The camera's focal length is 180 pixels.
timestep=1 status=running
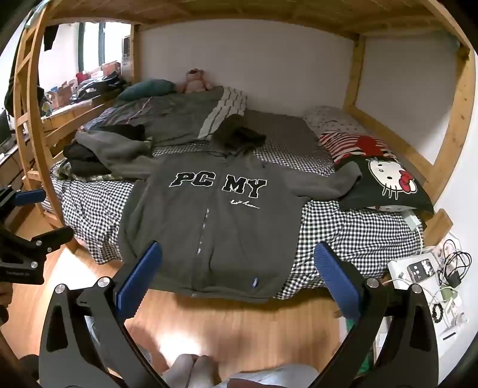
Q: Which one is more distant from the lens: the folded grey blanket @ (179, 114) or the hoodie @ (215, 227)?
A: folded grey blanket
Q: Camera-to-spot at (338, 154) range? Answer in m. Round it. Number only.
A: 0.81
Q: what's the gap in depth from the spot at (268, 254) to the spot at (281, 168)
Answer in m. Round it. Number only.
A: 0.23
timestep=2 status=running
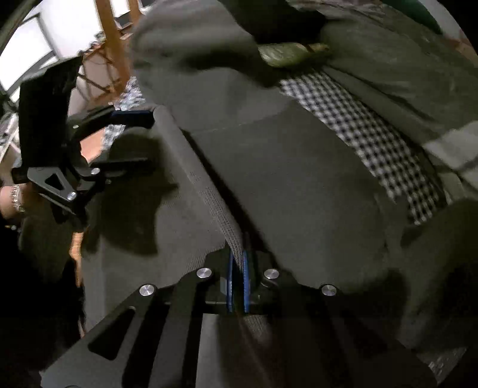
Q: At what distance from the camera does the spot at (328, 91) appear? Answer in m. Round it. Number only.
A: 0.19
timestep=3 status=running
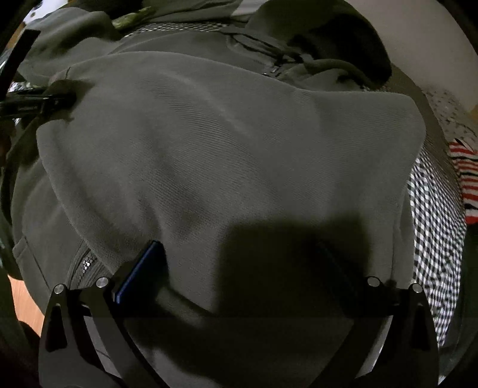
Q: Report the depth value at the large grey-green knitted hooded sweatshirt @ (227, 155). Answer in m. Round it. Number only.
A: 0.12
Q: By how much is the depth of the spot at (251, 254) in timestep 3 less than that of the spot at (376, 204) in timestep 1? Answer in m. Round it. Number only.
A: 0.39
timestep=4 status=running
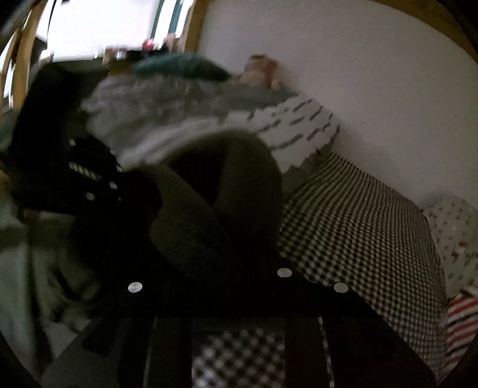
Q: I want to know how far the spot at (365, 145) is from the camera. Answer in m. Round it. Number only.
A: 0.67
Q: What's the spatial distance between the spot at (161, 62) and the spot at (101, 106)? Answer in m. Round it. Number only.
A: 0.49
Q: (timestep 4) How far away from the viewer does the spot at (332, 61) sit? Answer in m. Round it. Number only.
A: 0.62
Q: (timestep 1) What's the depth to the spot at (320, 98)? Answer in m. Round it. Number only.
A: 1.31
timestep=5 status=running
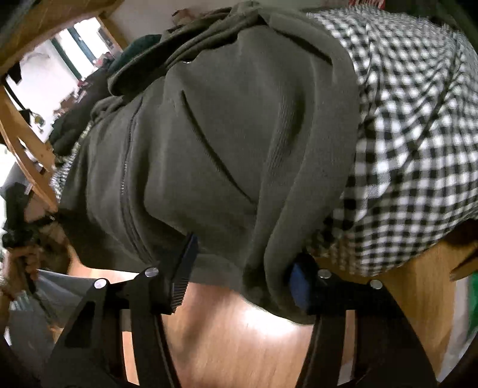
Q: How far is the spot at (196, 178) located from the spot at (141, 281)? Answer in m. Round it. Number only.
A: 0.09
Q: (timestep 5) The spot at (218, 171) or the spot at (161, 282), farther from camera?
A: spot at (218, 171)
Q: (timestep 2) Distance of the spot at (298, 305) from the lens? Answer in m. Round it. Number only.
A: 0.06
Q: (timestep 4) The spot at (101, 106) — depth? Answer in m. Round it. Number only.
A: 0.34
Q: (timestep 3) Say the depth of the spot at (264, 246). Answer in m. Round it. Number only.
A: 0.11
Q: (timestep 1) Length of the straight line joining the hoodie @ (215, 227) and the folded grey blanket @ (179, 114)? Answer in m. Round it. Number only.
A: 0.78
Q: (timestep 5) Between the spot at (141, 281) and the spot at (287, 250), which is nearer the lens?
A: spot at (141, 281)
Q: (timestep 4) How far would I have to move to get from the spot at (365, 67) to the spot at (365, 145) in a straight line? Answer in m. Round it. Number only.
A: 0.39
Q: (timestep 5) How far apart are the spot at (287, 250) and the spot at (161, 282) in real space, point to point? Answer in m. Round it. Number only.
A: 0.06
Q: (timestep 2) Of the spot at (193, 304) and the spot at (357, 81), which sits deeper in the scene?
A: spot at (357, 81)
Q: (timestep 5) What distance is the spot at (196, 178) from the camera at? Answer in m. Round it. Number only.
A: 0.14
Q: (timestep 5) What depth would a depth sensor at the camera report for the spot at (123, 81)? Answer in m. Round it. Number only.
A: 0.22
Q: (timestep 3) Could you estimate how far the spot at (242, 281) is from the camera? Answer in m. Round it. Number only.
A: 0.11
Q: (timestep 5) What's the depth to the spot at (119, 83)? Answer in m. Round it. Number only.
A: 0.22
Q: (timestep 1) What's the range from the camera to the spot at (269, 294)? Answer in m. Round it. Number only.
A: 0.50
